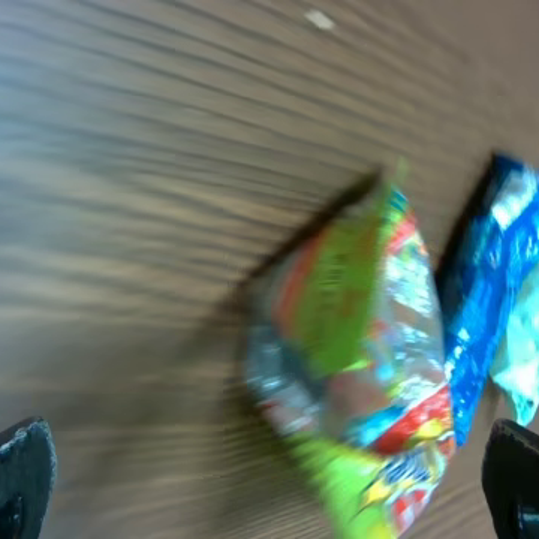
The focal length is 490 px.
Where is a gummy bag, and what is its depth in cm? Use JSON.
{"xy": [346, 354], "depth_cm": 17.6}
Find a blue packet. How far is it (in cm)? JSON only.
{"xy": [515, 223], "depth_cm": 29.4}
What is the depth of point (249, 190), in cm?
20.1
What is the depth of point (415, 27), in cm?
26.6
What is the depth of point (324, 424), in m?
0.185
